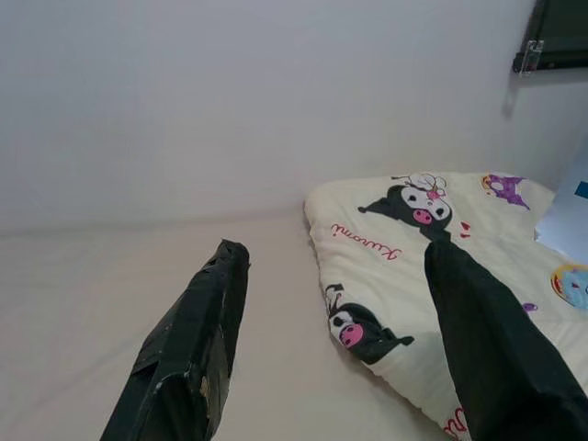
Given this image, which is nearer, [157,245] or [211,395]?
[211,395]

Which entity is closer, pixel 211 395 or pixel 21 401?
pixel 211 395

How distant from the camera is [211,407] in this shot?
70 mm

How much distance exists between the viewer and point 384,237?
2.519 ft

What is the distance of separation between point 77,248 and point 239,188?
0.391 metres

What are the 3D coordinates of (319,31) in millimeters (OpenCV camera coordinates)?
(45, -407, 805)

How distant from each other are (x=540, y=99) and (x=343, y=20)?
1.806 feet

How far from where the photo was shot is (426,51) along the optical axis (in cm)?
84.9

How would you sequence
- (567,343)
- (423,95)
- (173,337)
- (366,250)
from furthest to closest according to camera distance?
(423,95)
(366,250)
(567,343)
(173,337)

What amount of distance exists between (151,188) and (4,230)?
14.35 inches

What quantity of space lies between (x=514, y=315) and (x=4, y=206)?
1.060 meters

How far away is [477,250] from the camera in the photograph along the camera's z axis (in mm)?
745

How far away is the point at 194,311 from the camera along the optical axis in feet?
0.238

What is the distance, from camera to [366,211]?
2.706 ft

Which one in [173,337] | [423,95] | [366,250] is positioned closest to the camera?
[173,337]

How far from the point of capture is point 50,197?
2.809ft

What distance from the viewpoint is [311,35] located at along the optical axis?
805mm

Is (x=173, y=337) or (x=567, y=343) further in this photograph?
(x=567, y=343)

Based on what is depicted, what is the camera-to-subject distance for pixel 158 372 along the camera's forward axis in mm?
61

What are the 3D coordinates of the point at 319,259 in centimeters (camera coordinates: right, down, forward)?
(4.3, 8.0, 76.5)

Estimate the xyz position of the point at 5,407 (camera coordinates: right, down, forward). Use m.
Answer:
(-0.416, 0.266, 0.529)

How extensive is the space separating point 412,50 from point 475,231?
430 mm

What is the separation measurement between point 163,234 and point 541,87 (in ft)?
3.274
